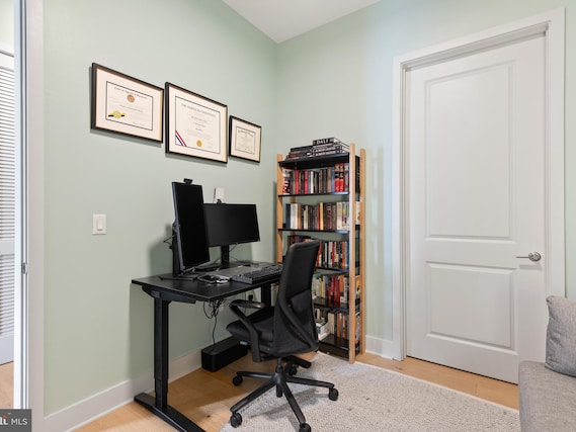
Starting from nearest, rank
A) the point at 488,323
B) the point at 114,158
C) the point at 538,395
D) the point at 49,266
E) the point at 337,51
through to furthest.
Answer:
1. the point at 538,395
2. the point at 49,266
3. the point at 114,158
4. the point at 488,323
5. the point at 337,51

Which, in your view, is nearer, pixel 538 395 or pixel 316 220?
pixel 538 395

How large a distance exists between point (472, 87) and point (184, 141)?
7.06ft

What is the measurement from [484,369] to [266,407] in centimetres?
161

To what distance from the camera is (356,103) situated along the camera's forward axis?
2671mm

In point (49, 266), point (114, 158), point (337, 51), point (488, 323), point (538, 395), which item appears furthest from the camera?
point (337, 51)

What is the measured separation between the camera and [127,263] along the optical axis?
1.88 metres

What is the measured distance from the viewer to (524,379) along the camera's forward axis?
135cm

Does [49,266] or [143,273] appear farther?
[143,273]

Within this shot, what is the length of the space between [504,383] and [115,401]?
255 cm

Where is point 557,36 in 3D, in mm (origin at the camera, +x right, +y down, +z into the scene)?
(1663, -1107, 1889)

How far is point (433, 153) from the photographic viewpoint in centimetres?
241

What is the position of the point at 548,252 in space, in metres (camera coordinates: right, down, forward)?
(1.70, 0.24, 1.99)

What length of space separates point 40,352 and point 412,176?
2677 mm

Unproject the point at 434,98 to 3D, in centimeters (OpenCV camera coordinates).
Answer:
(116, -93, 241)

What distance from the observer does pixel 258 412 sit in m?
1.76

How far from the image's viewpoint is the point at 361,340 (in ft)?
8.37

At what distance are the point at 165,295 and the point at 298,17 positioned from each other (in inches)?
102

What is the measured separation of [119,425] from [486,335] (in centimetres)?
245

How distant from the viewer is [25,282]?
1.48 meters

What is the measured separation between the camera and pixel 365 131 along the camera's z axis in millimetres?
2633

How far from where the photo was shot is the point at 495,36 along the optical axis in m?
2.09

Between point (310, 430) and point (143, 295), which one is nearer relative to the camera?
point (310, 430)
